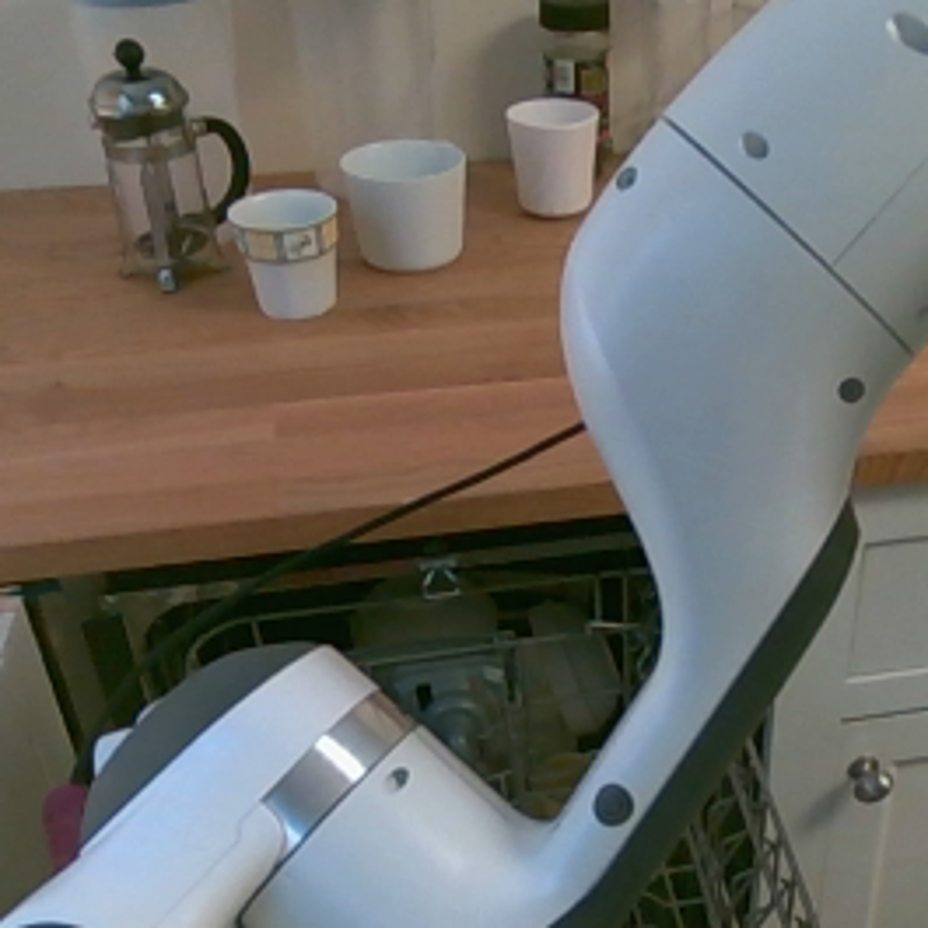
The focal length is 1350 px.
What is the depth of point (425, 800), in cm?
46.7
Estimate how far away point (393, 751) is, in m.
0.471
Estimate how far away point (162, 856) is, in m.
0.436
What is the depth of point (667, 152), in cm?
37.2
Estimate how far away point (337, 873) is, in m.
0.452
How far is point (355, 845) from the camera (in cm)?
45.3
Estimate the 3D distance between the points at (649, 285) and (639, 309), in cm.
0.7
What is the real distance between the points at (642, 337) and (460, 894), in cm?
19.8
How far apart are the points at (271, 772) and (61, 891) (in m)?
0.074
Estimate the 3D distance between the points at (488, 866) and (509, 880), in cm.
0.9
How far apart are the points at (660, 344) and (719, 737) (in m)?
0.125
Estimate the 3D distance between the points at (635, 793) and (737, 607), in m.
0.073
